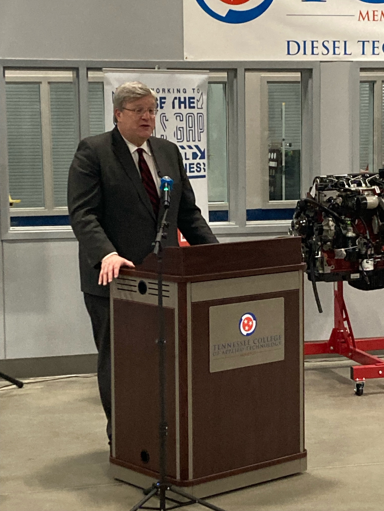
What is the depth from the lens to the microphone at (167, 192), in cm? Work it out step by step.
Opposite edges: (167, 176), (165, 208)
Actual size parallel to the image plane ~ 12.6 cm
Size in the image = sqrt((167 - 165)**2 + (208 - 176)**2) = 32 px
Focal length ~ 780 px
Depth = focal length * actual size / size in the image = 780 * 12.6 / 32 = 307.1 cm
